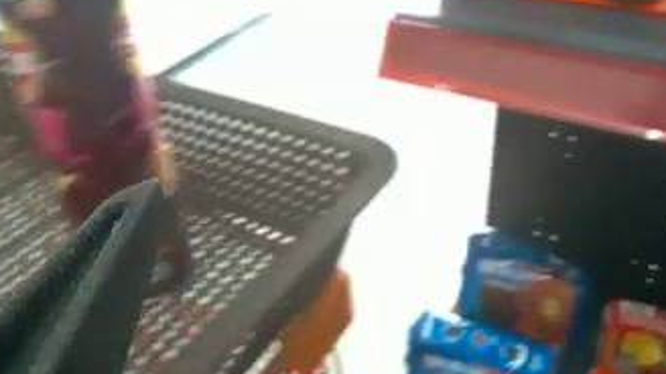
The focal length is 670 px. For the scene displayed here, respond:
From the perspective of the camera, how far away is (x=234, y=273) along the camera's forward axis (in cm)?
43.4

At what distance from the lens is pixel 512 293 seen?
50.2 centimetres

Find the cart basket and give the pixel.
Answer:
[271,177]

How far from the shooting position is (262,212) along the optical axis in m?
0.453

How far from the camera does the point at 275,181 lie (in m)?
0.444

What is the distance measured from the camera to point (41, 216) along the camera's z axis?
482 mm

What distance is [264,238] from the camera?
17.67 inches

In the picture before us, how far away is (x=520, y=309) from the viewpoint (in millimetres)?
505

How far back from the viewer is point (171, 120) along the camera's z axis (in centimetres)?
47.6
